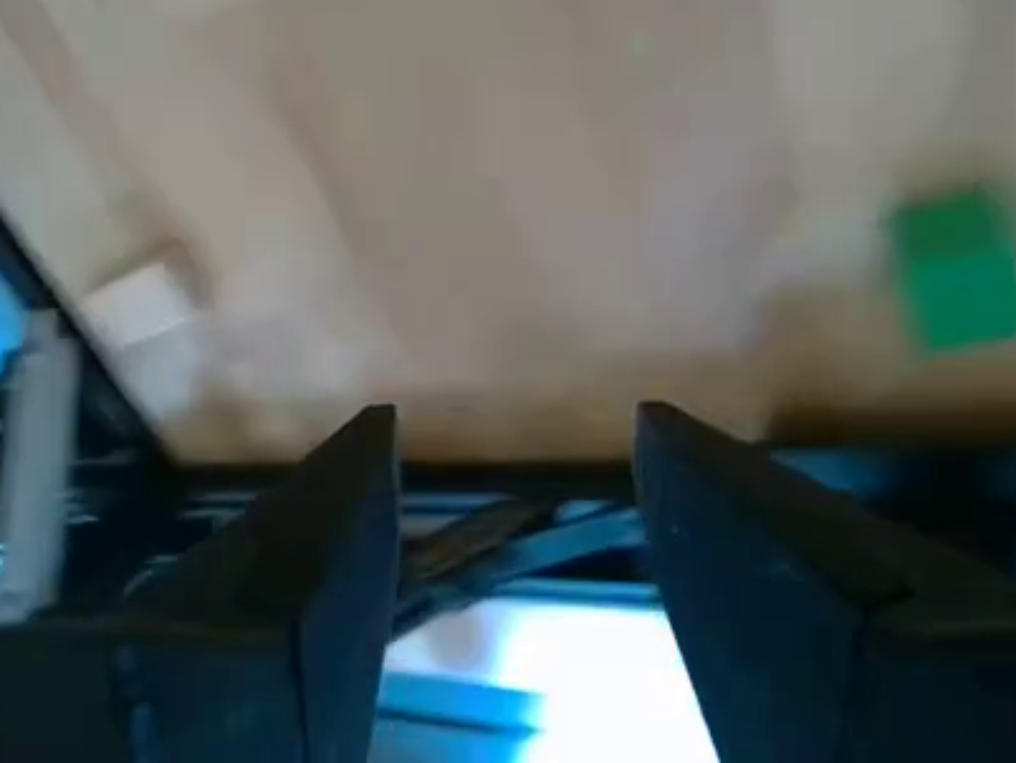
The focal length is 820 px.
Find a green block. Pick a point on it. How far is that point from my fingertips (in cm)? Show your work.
Where the fingertips would meet: pixel (525, 442), depth: about 10.9 cm
Green block: pixel (961, 266), depth: about 22.1 cm
Ahead = object depth - fingertip depth = 22.1 - 10.9 = 11.2 cm
Right of the fingertips: about 12.9 cm
Down from the fingertips: about -2.8 cm
Total distance = sqrt(ahead^2 + right^2 + down^2) = sqrt(11.2^2 + 12.9^2 + (-2.8)^2) = 17.3 cm
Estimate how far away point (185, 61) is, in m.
0.295
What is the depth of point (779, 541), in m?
0.071
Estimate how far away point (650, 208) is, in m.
0.263
